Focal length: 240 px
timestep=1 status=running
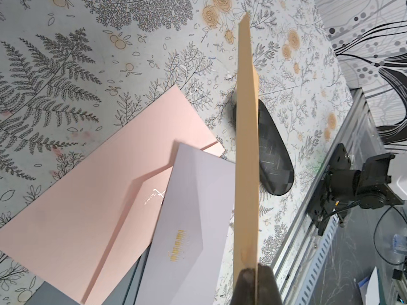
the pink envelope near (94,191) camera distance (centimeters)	28
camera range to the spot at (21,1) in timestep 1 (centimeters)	25
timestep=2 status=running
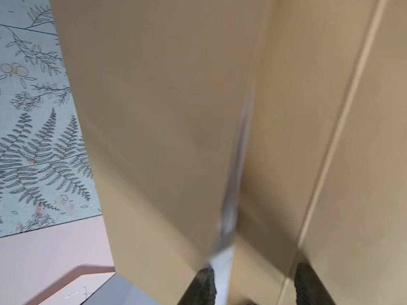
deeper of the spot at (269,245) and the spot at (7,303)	spot at (7,303)
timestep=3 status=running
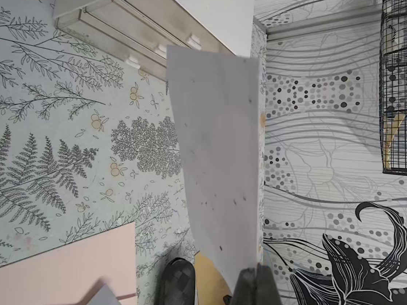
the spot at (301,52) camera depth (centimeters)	68
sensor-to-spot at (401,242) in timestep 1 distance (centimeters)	73
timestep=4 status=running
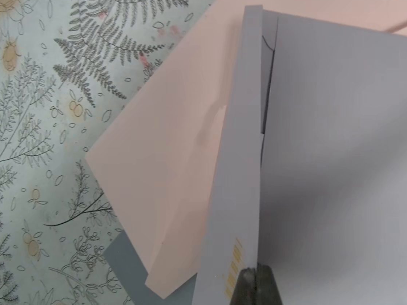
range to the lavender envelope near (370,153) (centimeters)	10
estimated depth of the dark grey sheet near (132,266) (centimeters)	19
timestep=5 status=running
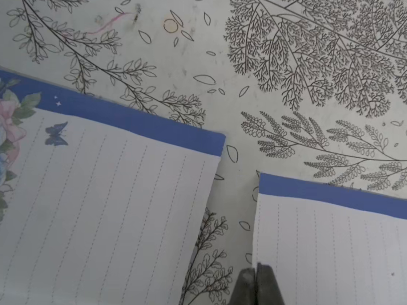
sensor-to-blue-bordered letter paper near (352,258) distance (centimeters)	12
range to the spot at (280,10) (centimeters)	13
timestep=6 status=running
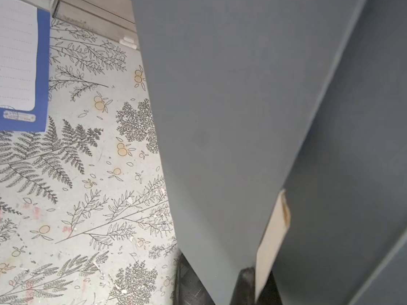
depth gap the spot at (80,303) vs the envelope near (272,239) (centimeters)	25
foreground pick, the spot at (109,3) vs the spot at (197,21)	spot at (197,21)
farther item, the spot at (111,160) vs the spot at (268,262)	spot at (111,160)
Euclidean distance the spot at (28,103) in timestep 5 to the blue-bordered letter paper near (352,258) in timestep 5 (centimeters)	17
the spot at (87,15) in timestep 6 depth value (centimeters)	29
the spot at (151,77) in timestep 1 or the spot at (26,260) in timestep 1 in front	spot at (26,260) in timestep 1
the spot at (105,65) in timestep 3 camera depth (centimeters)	32
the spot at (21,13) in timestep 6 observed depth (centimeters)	29
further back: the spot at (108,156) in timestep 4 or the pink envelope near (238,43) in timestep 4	spot at (108,156) in timestep 4
